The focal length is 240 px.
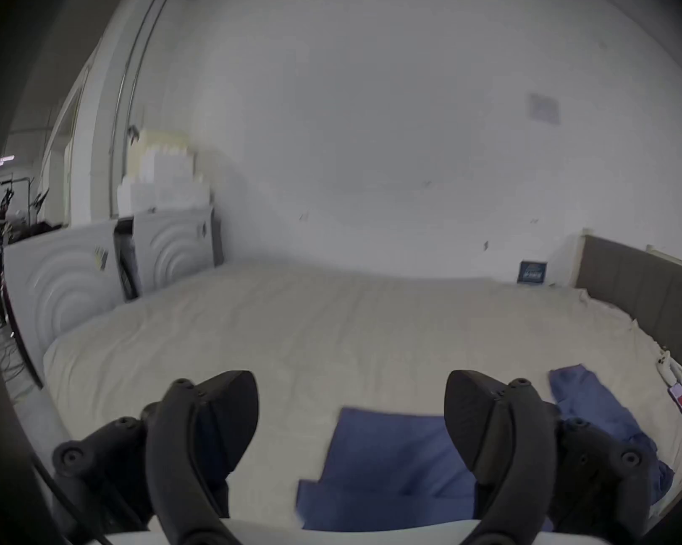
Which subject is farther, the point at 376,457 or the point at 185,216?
the point at 185,216

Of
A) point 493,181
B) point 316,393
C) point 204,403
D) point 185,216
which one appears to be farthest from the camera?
point 185,216

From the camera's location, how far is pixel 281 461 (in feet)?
0.930

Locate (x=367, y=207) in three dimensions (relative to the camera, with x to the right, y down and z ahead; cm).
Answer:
(13.3, -33.0, 118.2)

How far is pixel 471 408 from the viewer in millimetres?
76

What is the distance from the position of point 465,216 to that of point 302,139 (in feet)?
3.142

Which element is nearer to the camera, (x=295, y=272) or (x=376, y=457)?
(x=376, y=457)

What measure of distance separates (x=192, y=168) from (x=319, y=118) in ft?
2.591

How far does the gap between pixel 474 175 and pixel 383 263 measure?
0.655m

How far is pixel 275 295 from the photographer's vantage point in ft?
2.974

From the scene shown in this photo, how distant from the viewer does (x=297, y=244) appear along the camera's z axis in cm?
134.4

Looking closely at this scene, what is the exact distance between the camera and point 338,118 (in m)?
1.088

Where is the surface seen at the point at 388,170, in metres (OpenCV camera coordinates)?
(0.235, -0.511, 1.100)

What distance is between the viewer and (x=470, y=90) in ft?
2.795

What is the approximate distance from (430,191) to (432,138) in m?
0.272

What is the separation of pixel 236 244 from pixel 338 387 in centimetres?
129.4

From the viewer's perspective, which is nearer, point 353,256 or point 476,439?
point 476,439

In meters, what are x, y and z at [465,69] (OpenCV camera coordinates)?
(0.636, -1.053, 0.814)

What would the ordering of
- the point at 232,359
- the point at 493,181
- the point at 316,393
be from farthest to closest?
1. the point at 493,181
2. the point at 232,359
3. the point at 316,393

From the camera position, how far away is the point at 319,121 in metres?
1.120

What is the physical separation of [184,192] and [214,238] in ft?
1.225

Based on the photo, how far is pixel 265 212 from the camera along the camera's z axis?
1351 mm

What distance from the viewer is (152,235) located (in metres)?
0.904
